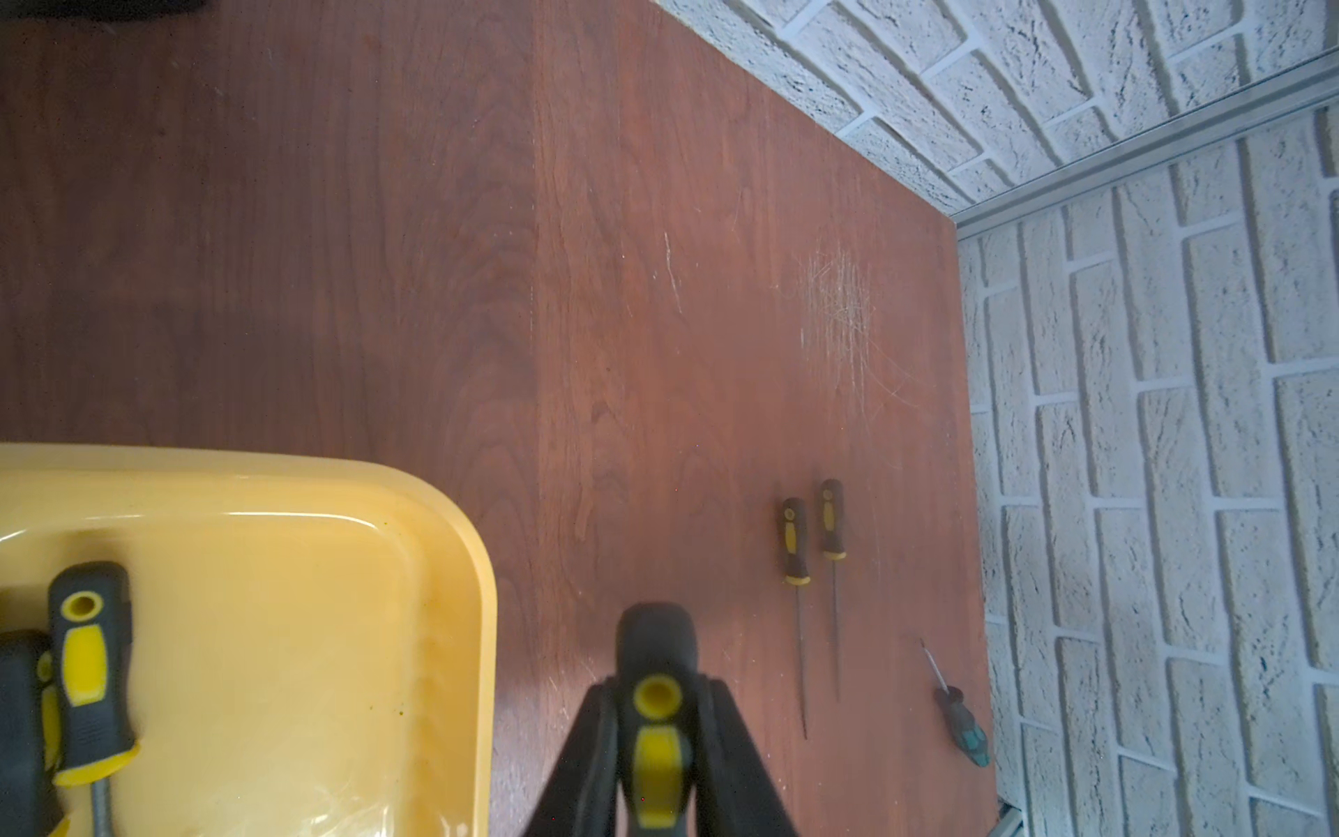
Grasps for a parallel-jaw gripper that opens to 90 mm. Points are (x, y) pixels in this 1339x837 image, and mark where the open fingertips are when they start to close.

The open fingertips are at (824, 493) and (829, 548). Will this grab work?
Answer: No

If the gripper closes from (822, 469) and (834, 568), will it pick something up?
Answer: Yes

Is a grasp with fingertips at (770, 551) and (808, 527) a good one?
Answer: Yes

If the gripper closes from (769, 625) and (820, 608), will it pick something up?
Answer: No

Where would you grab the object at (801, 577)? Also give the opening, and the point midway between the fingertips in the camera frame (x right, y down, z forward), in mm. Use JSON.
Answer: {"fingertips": [[764, 553], [813, 525]], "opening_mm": 63, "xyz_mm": [102, 82, 367]}

